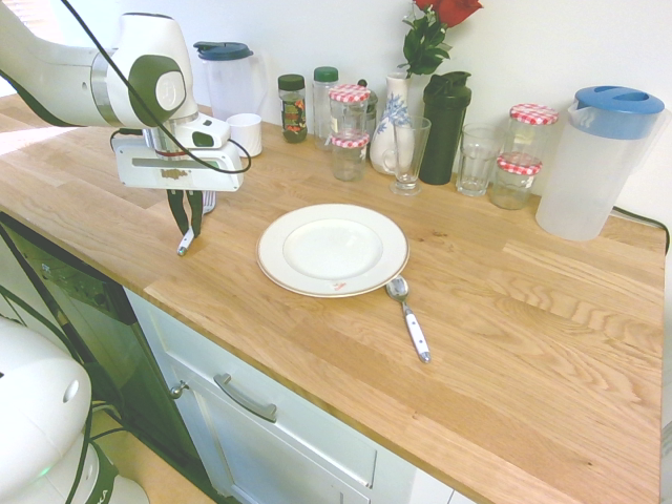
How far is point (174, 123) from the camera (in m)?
0.602
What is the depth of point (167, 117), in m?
0.535
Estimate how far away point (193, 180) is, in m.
0.671
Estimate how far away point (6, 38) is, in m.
0.430
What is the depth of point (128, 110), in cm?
49.6
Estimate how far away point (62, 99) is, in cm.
49.7
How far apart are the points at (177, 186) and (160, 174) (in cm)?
3.2
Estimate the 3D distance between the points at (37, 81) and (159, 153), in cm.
18.0
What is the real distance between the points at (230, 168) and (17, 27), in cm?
29.2
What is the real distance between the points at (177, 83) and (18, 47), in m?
0.166
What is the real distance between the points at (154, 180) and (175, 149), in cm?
8.5
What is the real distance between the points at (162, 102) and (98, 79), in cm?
7.1
